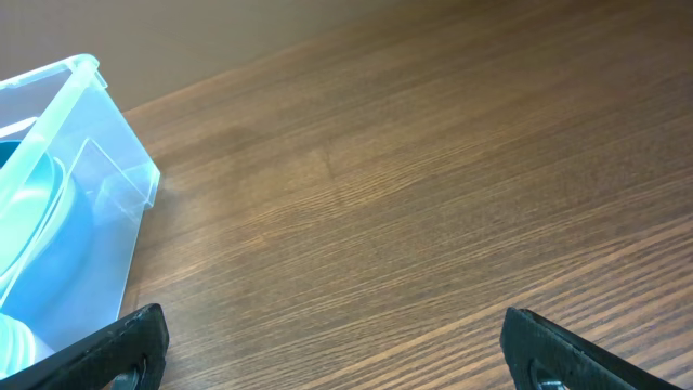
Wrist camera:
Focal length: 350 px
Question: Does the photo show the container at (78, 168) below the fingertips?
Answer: No

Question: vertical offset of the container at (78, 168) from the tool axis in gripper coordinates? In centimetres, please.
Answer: 2.5 centimetres down

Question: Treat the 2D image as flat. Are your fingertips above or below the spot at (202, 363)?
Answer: Above

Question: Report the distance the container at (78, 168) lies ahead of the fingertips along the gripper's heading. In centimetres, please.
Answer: 18.5 centimetres

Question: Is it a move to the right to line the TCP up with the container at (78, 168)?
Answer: No

